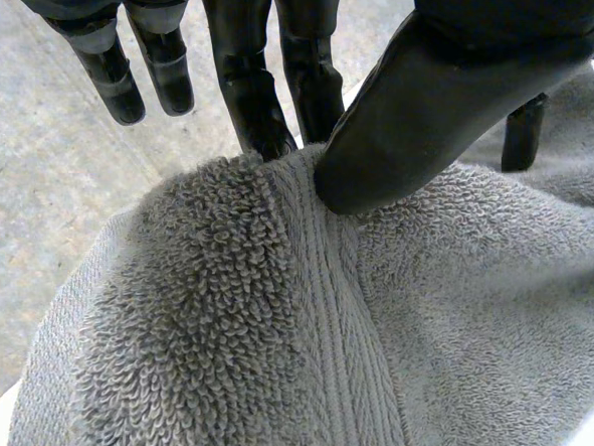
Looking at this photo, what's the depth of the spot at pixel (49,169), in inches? About 24.0 in from the camera.
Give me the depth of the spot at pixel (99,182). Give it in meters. Around 0.652 m.
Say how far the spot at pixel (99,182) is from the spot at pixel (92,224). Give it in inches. The distance is about 2.7 in.
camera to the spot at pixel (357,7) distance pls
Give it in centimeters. Around 95.7 cm.
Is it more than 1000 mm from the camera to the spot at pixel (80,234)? No.
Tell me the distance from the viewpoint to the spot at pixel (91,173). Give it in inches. Close to 25.4 in.
